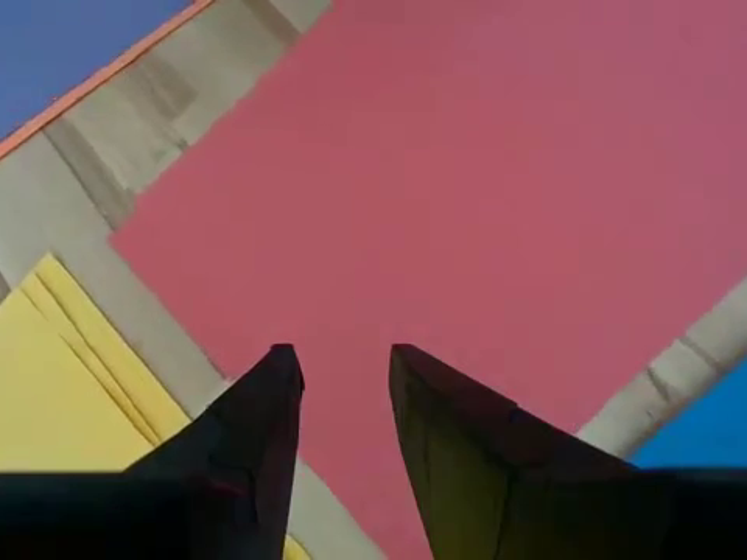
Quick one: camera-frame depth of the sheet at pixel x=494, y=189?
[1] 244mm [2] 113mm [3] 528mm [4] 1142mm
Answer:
[1]
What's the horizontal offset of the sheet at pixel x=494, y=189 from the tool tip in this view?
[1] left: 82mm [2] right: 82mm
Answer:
[2]
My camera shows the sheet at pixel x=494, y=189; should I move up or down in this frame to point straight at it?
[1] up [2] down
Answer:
[1]
